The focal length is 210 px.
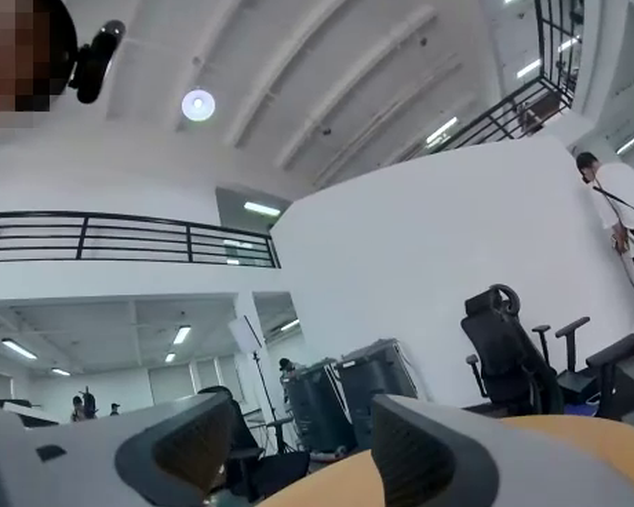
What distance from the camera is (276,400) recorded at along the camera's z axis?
223.5cm

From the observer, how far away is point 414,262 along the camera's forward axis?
7.486 feet

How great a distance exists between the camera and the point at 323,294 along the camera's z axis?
3080mm

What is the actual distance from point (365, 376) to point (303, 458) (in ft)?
2.843

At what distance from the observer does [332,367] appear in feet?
7.524

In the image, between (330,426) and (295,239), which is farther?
(295,239)

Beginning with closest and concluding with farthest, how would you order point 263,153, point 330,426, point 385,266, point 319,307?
point 330,426
point 385,266
point 319,307
point 263,153

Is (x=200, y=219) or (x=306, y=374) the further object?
(x=200, y=219)

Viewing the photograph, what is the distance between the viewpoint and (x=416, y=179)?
241.4 centimetres

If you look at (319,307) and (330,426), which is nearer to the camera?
(330,426)

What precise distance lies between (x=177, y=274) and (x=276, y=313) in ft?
10.164

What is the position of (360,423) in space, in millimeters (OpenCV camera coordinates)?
(445, 1576, 1559)

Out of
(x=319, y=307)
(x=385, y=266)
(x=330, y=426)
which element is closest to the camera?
(x=330, y=426)

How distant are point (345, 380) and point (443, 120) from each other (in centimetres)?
787.0

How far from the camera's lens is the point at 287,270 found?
146.09 inches

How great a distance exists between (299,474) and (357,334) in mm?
1819

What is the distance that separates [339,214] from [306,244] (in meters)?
0.762

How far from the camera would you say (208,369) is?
5.524m

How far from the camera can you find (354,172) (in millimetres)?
7188

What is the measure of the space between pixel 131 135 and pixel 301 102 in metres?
3.966

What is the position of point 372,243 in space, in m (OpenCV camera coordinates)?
(0.714, -0.140, 2.675)

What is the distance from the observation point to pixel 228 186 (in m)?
4.397

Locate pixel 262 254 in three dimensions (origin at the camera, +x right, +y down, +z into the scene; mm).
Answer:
(-1109, 0, 4195)
